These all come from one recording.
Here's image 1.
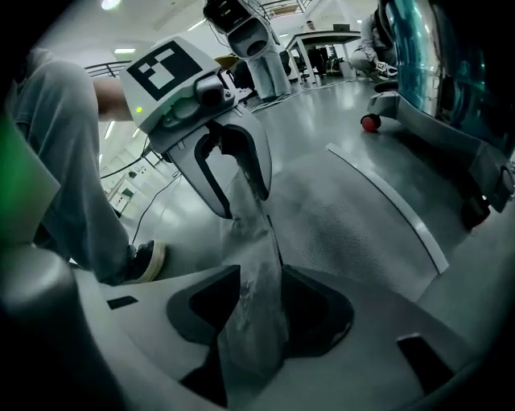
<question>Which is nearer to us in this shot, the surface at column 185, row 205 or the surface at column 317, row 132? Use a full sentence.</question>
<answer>Between the surface at column 185, row 205 and the surface at column 317, row 132, the one closer to the camera is the surface at column 317, row 132.</answer>
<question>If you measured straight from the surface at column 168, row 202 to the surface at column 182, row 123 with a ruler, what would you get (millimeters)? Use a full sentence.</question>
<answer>As the crow flies, the surface at column 168, row 202 to the surface at column 182, row 123 is 469 mm.</answer>
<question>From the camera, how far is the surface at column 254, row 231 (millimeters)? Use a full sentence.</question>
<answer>The surface at column 254, row 231 is at a depth of 187 mm.</answer>
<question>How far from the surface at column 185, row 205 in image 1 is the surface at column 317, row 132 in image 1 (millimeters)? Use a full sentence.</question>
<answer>The direct distance between the surface at column 317, row 132 in image 1 and the surface at column 185, row 205 in image 1 works out to 461 mm.</answer>
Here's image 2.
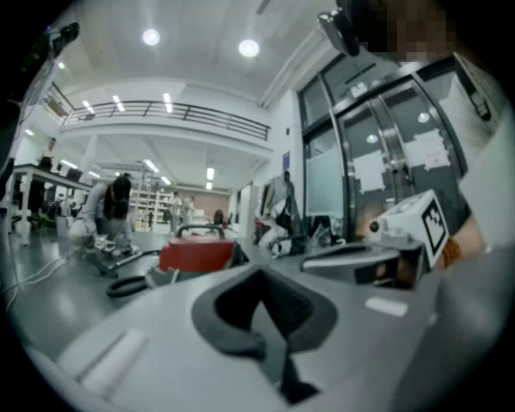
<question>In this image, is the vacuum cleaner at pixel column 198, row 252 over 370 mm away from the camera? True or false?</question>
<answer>False.</answer>
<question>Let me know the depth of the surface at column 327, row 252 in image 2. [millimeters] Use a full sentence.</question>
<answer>From where the picture was taken, the surface at column 327, row 252 in image 2 is about 140 mm away.</answer>
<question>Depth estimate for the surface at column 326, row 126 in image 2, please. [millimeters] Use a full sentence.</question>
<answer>The distance from the camera to the surface at column 326, row 126 in image 2 is 1930 mm.</answer>
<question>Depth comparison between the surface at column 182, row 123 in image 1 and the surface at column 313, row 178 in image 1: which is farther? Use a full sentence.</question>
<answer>Measured from the camera, the farther of the surface at column 182, row 123 in image 1 and the surface at column 313, row 178 in image 1 is the surface at column 313, row 178 in image 1.</answer>
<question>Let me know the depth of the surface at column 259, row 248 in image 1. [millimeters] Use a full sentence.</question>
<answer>The surface at column 259, row 248 in image 1 appears at a camera distance of 167 mm.</answer>
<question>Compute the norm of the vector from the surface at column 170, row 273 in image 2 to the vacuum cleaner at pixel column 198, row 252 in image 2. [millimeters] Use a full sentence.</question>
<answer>distance from the surface at column 170, row 273 in image 2 to the vacuum cleaner at pixel column 198, row 252 in image 2 is roughly 90 mm</answer>
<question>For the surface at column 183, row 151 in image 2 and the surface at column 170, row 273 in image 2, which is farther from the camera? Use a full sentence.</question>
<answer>Looking at the surface at column 183, row 151 in image 2 and the surface at column 170, row 273 in image 2, the one further back is the surface at column 183, row 151 in image 2.</answer>
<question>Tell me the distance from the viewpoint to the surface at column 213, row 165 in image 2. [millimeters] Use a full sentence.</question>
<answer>From the look of it, the surface at column 213, row 165 in image 2 is 4111 mm from the camera.</answer>
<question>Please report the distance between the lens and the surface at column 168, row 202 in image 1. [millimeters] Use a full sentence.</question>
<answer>Seen from the camera, the surface at column 168, row 202 in image 1 lies at a depth of 446 mm.</answer>
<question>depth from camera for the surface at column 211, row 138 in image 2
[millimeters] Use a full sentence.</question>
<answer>The surface at column 211, row 138 in image 2 appears at a camera distance of 2742 mm.</answer>
